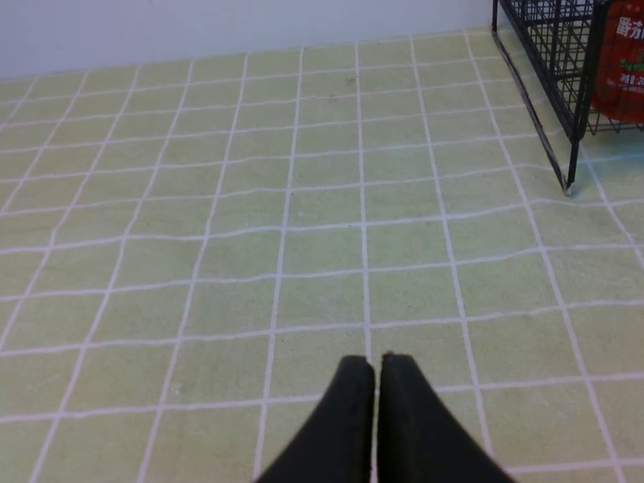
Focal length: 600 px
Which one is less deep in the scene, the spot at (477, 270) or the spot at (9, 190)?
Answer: spot at (477, 270)
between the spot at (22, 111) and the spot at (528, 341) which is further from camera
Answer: spot at (22, 111)
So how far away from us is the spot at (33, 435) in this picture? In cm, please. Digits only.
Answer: 28.4
